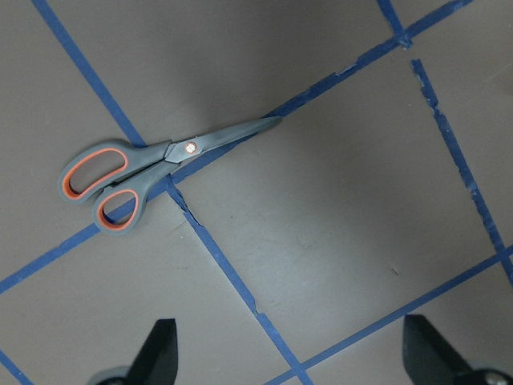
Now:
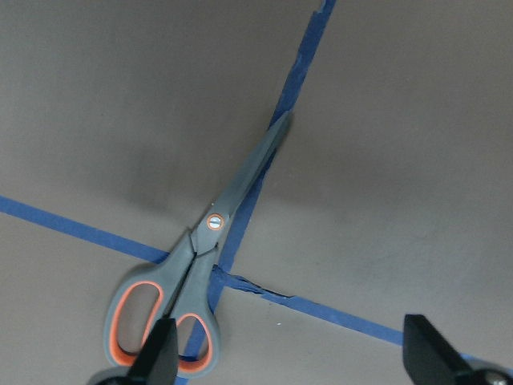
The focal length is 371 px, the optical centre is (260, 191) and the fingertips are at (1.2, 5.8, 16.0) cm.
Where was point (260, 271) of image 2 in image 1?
[194, 198]
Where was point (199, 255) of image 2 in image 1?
[165, 160]
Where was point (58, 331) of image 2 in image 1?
[34, 145]
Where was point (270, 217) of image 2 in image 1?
[224, 169]
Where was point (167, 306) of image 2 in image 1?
[121, 177]
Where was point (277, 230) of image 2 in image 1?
[223, 180]
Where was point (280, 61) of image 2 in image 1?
[296, 85]
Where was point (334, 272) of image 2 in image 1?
[237, 229]
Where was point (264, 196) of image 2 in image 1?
[230, 155]
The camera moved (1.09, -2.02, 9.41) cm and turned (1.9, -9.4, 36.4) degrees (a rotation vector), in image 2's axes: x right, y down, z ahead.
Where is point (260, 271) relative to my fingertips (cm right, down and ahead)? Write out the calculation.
In image 1: (194, 198)
Lens distortion: small
With the camera's turn undone = (194, 198) rotated by (-1.9, 9.4, -36.4) degrees = (272, 228)
Shift in y = 228 − 271 = -43 px
Pixels from centre = 228 − 191 = 37 px
Depth = (focal length × move down − pixels from centre × move ahead) ÷ shift = (371 × (-2.02) − 37 × 9.41) ÷ (-43) = (-749.42 − 348.17) ÷ (-43) = -1097.59 ÷ (-43) = 25.5 cm
Right of the camera = (x − centre x) × depth ÷ focal length = (260 − 260) × 25.5 ÷ 371 = 0.0 cm
Down from the camera = (y − centre y) × depth ÷ focal length = (271 − 191) × 25.5 ÷ 371 = 5.5 cm
From the fingertips = (right, down, depth) − fingertips = (0.0, 5.5, 25.5) − (1.2, 5.8, 16.0) = (-1.2, -0.3, 9.5) cm
Would the fingertips close on that exact spot? no
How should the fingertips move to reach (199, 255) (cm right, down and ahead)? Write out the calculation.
In image 1: (165, 160)
Lens distortion: small
With the camera's turn undone = (165, 160) rotated by (-1.9, 9.4, -36.4) degrees = (228, 214)
Shift in y = 214 − 255 = -41 px
Pixels from centre = 214 − 191 = 23 px
Depth = (focal length × move down − pixels from centre × move ahead) ÷ shift = (371 × (-2.02) − 23 × 9.41) ÷ (-41) = (-749.42 − 216.43) ÷ (-41) = -965.85 ÷ (-41) = 23.6 cm
Right of the camera = (x − centre x) × depth ÷ focal length = (199 − 260) × 23.6 ÷ 371 = -3.9 cm
Down from the camera = (y − centre y) × depth ÷ focal length = (255 − 191) × 23.6 ÷ 371 = 4.1 cm
From the fingertips = (right, down, depth) − fingertips = (-3.9, 4.1, 23.6) − (1.2, 5.8, 16.0) = (-5.1, -1.7, 7.6) cm
Would the fingertips close on that exact spot? no
